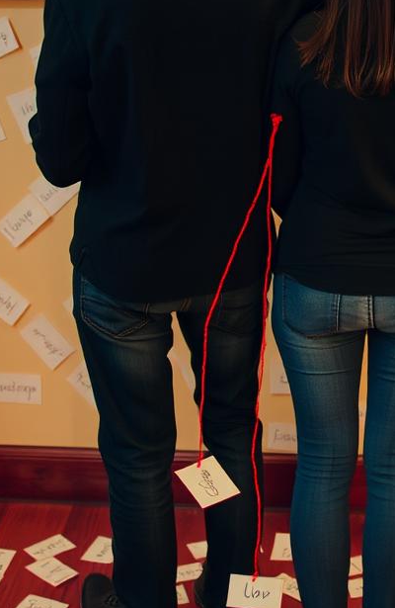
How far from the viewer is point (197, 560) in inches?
81.1

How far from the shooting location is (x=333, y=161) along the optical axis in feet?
4.27

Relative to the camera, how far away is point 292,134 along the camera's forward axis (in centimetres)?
135

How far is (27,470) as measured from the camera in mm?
2282

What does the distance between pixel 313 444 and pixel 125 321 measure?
1.18 feet

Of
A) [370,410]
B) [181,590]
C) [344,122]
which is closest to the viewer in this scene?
[344,122]

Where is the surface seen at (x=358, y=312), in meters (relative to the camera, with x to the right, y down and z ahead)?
(0.24, 0.01, 1.36)

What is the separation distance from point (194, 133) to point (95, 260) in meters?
0.25

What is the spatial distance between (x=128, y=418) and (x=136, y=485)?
0.42 feet

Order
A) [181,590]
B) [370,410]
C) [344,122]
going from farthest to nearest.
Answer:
[181,590] → [370,410] → [344,122]

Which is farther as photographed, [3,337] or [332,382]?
[3,337]

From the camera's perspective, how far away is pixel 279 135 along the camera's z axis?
1344 mm

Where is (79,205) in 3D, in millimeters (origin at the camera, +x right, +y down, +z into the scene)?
(-181, -152, 1474)

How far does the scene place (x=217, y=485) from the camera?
5.00ft

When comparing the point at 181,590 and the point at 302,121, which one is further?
the point at 181,590

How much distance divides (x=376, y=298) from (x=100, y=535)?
1.09m

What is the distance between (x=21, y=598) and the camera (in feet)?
6.43

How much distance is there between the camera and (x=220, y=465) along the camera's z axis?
1.59 metres

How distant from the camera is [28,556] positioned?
2.10 metres

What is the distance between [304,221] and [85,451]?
42.7 inches

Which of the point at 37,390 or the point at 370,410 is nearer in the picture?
the point at 370,410

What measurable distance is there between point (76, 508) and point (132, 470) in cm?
78

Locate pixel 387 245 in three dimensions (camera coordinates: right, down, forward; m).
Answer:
(0.27, -0.08, 1.33)
